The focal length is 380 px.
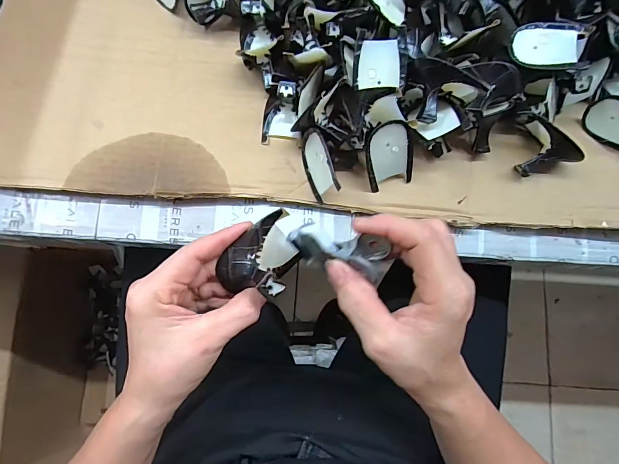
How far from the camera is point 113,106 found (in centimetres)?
39.3

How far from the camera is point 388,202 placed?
0.378 meters

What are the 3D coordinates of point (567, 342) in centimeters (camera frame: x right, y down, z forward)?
(81.8, 34.9, 120.1)

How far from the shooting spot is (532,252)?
15.26 inches

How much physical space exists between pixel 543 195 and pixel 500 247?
6.7 cm

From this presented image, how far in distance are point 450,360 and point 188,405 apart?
274 millimetres

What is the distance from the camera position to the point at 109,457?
0.250 meters

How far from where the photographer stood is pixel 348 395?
0.372m

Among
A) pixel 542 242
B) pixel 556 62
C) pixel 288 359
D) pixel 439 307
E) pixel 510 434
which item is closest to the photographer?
pixel 439 307

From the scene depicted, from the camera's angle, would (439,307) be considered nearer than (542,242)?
Yes

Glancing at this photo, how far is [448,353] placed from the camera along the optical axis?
236mm

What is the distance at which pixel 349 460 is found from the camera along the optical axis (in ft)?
0.993

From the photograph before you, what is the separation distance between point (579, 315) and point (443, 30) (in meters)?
1.221

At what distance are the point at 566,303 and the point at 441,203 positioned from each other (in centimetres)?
111.9

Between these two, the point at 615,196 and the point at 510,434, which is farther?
the point at 615,196

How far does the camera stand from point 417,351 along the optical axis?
0.756 ft

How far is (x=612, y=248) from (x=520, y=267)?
3.005ft

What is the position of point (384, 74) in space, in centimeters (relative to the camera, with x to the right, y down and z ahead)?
(6.9, -14.6, 35.1)

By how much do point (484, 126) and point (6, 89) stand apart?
0.488 metres

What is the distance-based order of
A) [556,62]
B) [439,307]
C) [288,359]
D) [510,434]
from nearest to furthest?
[439,307] < [510,434] < [556,62] < [288,359]

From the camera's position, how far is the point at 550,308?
4.012 feet

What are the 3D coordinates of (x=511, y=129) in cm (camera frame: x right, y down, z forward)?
(21.1, -10.7, 39.6)

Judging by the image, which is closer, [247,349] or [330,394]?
[330,394]
